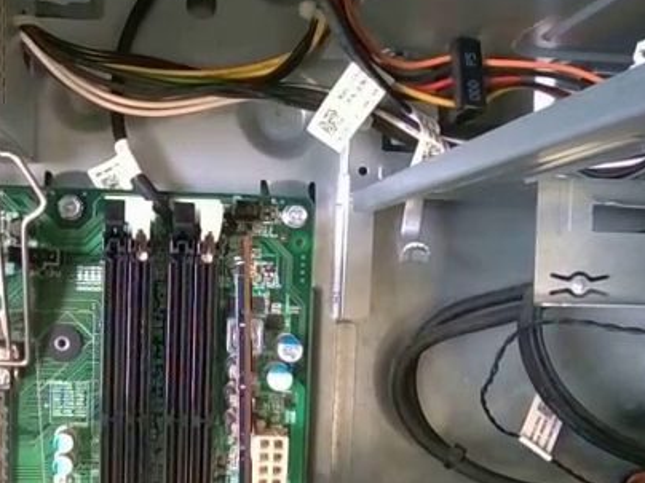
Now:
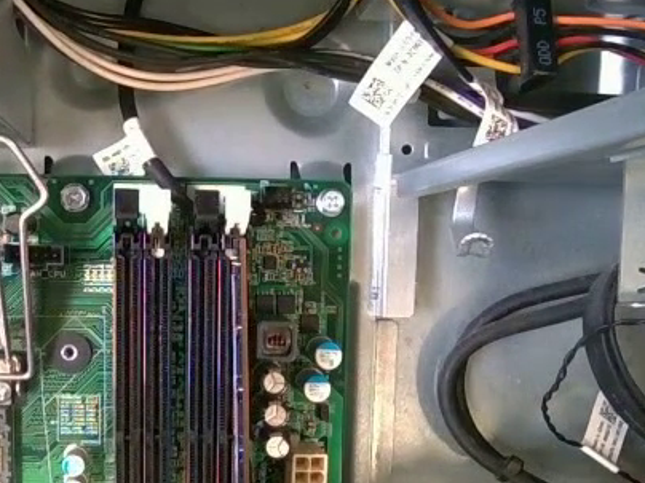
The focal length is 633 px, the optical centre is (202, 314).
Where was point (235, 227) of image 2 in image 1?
[209, 235]
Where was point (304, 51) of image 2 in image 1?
[272, 84]
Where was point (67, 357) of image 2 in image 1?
[60, 347]
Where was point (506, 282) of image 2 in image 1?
[454, 290]
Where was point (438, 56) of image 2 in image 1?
[382, 91]
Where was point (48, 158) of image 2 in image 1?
[48, 172]
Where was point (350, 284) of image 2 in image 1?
[313, 288]
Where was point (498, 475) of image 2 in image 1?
[444, 462]
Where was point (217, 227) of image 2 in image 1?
[193, 234]
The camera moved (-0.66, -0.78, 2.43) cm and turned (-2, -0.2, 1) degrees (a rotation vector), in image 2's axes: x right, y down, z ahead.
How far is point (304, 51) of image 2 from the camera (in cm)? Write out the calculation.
Same point in image 1: (272, 84)
Lens distortion: small
With the camera's turn undone = (272, 84) rotated by (2, 0.2, -1) degrees = (271, 57)
Parallax in x = 271 - 304 = -33 px
Pixels from centre = 271 - 202 = 69 px
Depth = (focal length * move right - pixels from centre * move ahead) / parallax = (633 * (-0.66) - 69 * 2.43) / (-33) = (-417.78 - 167.67) / (-33) = -585.45 / (-33) = 17.7 cm
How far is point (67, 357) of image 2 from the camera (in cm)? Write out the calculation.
Same point in image 1: (60, 347)
Lens distortion: small
With the camera's turn undone = (60, 347) rotated by (2, 0.2, -1) degrees = (63, 327)
Parallax in y = 327 - 357 = -30 px
Pixels from centre = 327 - 314 = 13 px
Depth = (focal length * move down - pixels from centre * move ahead) / parallax = (633 * (-0.78) - 13 * 2.43) / (-30) = (-493.74 - 31.59) / (-30) = -525.33 / (-30) = 17.5 cm
